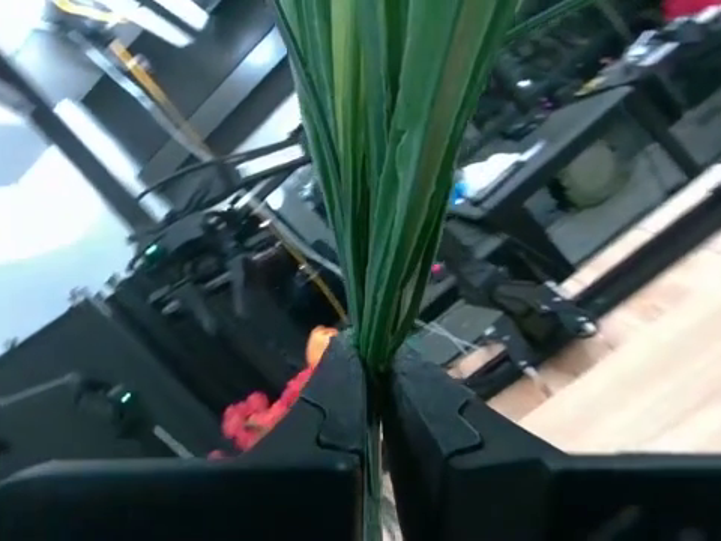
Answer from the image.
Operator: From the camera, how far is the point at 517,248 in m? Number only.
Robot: 1.21
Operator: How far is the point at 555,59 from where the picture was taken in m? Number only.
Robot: 3.42
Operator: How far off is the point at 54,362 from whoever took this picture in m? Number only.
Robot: 2.16
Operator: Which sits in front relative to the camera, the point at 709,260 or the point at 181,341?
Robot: point at 709,260
